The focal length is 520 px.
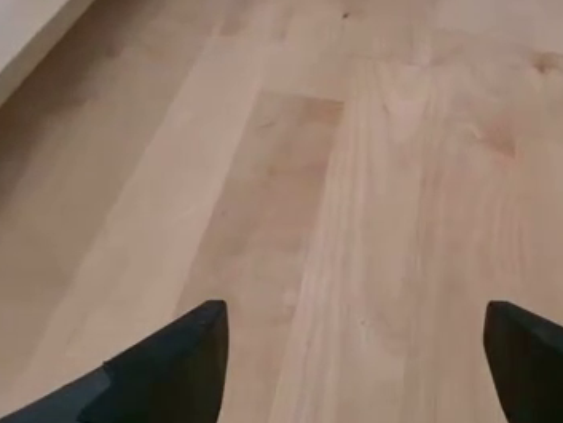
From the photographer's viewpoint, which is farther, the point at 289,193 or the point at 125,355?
the point at 289,193

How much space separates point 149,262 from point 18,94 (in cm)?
14.7

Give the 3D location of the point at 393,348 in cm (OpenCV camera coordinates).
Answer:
(4.3, 5.3, 19.4)

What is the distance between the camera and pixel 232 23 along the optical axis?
1.141 feet

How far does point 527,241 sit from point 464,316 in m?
0.052

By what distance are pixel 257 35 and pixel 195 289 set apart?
19.1 centimetres

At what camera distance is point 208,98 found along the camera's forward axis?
0.970ft

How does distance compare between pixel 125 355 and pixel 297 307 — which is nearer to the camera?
pixel 125 355

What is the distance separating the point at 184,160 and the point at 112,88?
0.248ft

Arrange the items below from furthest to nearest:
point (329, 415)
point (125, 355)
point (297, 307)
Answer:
1. point (297, 307)
2. point (329, 415)
3. point (125, 355)

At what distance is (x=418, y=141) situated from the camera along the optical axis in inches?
10.67

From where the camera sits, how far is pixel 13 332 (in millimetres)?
201

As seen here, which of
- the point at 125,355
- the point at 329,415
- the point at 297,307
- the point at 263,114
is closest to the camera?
the point at 125,355

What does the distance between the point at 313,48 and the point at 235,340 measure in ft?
0.665

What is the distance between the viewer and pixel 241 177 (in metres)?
0.255

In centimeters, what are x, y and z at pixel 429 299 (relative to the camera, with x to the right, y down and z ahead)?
(6.1, 3.6, 20.8)

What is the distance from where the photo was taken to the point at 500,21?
349 millimetres

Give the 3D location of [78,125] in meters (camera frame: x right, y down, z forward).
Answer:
(-0.107, -0.045, 0.282)

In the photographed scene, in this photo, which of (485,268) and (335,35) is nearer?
(485,268)

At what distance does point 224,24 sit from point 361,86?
0.350 ft

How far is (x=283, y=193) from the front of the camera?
0.813ft

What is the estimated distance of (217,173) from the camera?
25.7 centimetres

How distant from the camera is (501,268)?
217 mm
